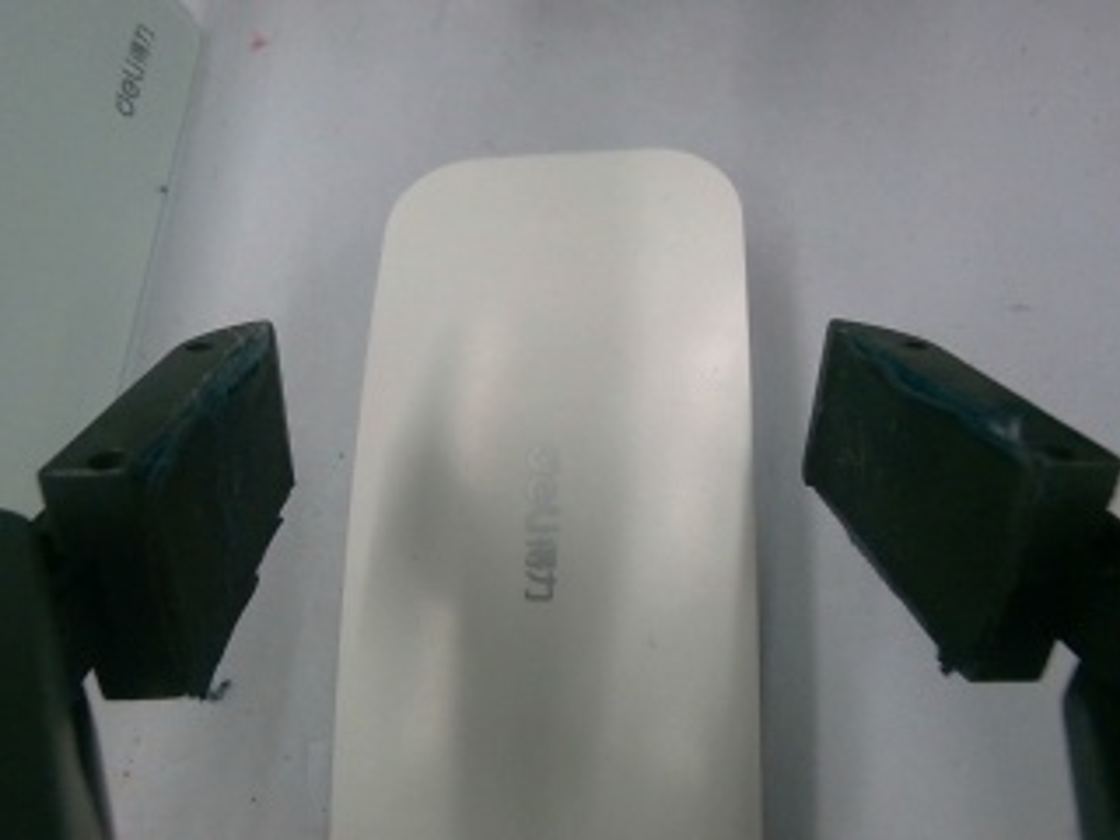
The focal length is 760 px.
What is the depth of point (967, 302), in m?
0.14
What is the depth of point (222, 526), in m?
0.09
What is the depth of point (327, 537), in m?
0.15
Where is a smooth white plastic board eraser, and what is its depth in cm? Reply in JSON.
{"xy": [551, 680], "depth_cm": 10.6}
